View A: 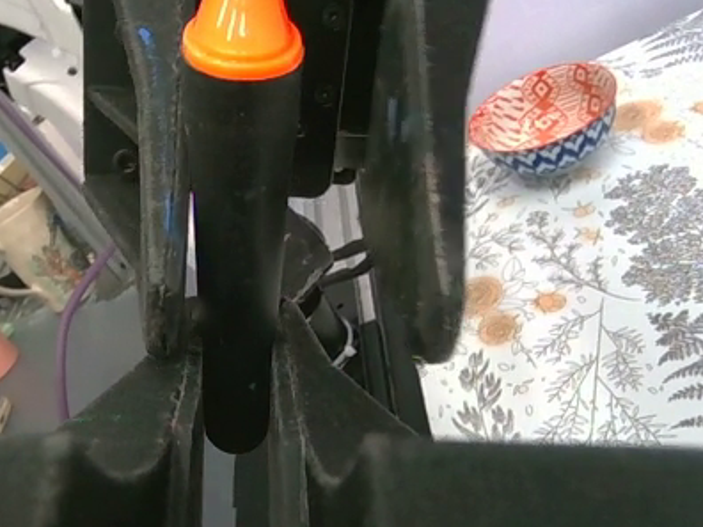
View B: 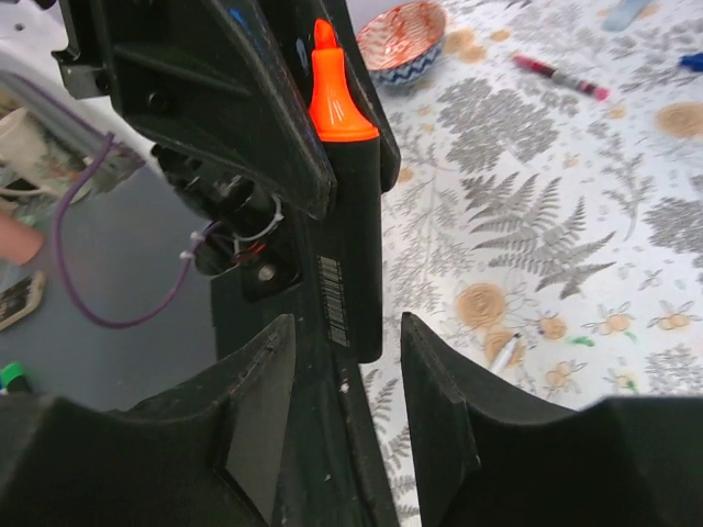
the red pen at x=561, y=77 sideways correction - 21.0 cm right
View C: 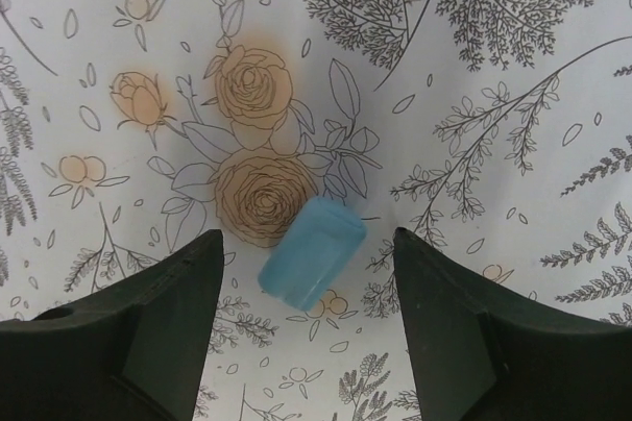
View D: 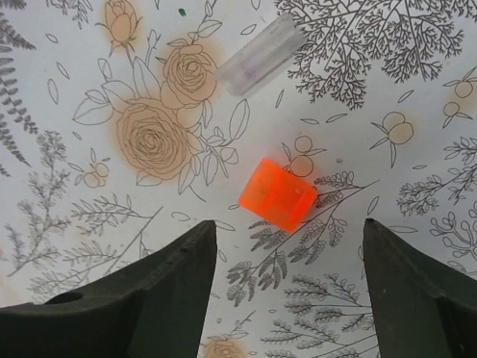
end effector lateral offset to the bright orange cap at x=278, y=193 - 0.6 cm left
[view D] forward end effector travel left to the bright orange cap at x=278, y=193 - 2.7 cm
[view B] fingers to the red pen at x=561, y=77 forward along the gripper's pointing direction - 34.3 cm
